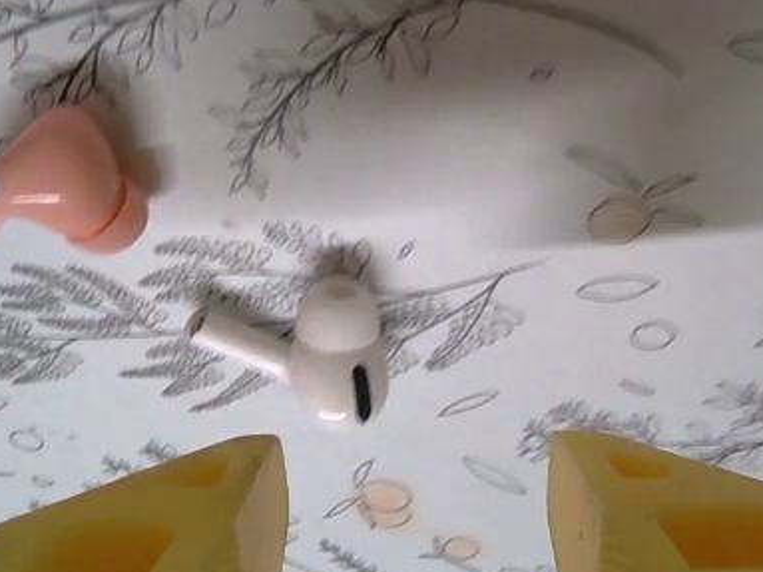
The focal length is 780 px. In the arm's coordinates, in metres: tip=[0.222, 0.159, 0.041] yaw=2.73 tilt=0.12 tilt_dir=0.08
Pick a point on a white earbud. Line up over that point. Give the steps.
White earbud: at (327, 351)
Going straight down, the gripper lands at: (436, 299)
Gap right in the image ≈ -0.016 m
Gap up in the image ≈ -0.006 m
Image right, in the arm's axes = (cos(yaw), sin(yaw)) = (cos(2.73), sin(2.73)) = (-0.916, 0.400)
Image up, in the arm's axes = (-sin(yaw), cos(yaw)) = (-0.400, -0.916)
Move = gap right × image right + gap up × image up = -0.016 × (-0.916, 0.400) + (-0.006) × (-0.400, -0.916) = (0.017, -0.001) m
Goal = tip + move = (0.222, 0.159) + (0.017, -0.001) = (0.239, 0.158) m
Distance to move = √(0.017² + (-0.001)²) = 0.017 m
Already lined up (within 0.02 m)? 0.017 < 0.02, so yes
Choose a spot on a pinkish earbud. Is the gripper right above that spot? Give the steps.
Pinkish earbud: at (54, 186)
Going straight down, the gripper lands at: (436, 299)
Gap right in the image ≈ -0.050 m
Gap up in the image ≈ 0.026 m
Image right, in the arm's axes = (cos(yaw), sin(yaw)) = (cos(2.73), sin(2.73)) = (-0.916, 0.400)
Image up, in the arm's axes = (-sin(yaw), cos(yaw)) = (-0.400, -0.916)
Move = gap right × image right + gap up × image up = -0.050 × (-0.916, 0.400) + 0.026 × (-0.400, -0.916) = (0.035, -0.044) m
Goal = tip + move = (0.222, 0.159) + (0.035, -0.044) = (0.257, 0.115) m
Distance to move = √(0.035² + (-0.044)²) = 0.056 m
Lined up (within 0.02 m)? 0.056 ≥ 0.02, so no
